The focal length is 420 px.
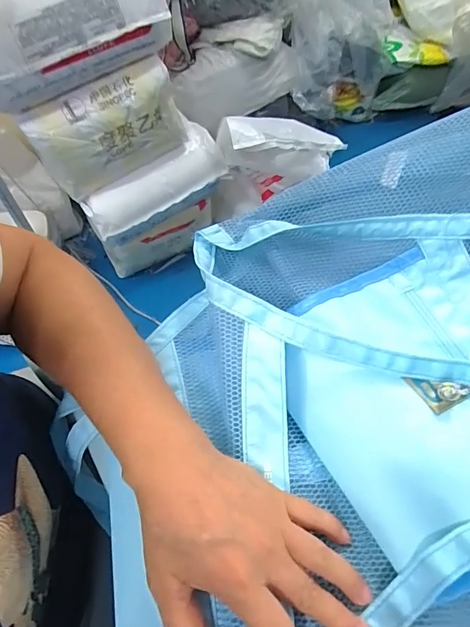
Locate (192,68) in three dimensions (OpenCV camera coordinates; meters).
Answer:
(-0.100, -0.583, 0.993)

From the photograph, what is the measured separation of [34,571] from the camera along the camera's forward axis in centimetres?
26.9

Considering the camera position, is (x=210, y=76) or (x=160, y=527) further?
(x=210, y=76)

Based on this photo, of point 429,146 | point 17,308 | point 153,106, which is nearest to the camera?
point 17,308

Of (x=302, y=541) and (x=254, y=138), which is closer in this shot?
(x=302, y=541)

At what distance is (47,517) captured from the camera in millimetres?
290

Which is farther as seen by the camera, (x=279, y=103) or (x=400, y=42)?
(x=400, y=42)

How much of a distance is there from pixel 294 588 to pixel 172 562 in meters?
0.070

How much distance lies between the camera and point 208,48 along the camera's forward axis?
0.971 meters

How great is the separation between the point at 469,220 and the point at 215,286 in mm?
210

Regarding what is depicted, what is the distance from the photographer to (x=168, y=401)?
27.6 centimetres

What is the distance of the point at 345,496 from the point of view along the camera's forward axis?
28.2 centimetres

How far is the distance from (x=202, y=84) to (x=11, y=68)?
45.9 cm

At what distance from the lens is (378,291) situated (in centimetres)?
33.3

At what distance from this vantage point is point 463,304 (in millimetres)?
333

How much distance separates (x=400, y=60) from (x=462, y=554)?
1.603m

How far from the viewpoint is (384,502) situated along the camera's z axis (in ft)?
0.874

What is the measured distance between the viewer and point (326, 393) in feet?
0.977

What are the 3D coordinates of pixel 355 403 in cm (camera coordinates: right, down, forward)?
(8.4, 6.2, 29.0)

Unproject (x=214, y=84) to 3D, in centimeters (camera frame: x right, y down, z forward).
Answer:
(-4.9, -55.1, 100.4)

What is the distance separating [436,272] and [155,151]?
2.477 ft

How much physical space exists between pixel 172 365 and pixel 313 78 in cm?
116.0

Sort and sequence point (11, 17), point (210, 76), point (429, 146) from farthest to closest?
1. point (210, 76)
2. point (11, 17)
3. point (429, 146)
